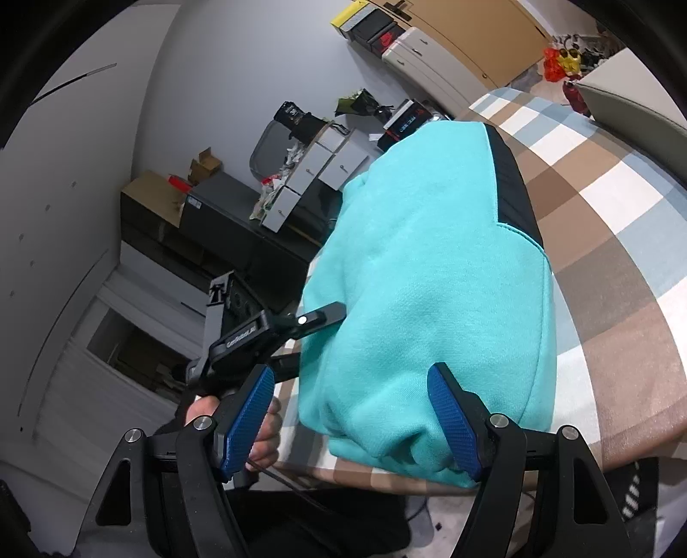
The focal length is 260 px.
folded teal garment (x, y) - (430, 279)
